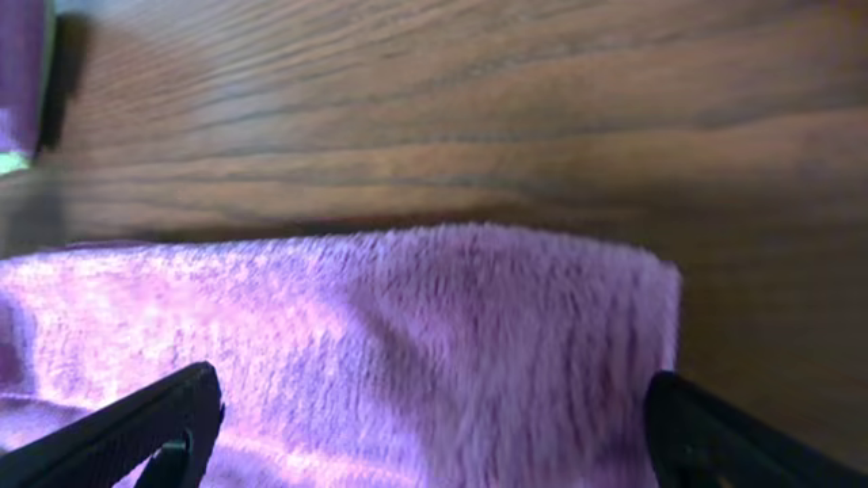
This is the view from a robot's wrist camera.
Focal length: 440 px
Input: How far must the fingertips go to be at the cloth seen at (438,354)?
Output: 2.1 cm.
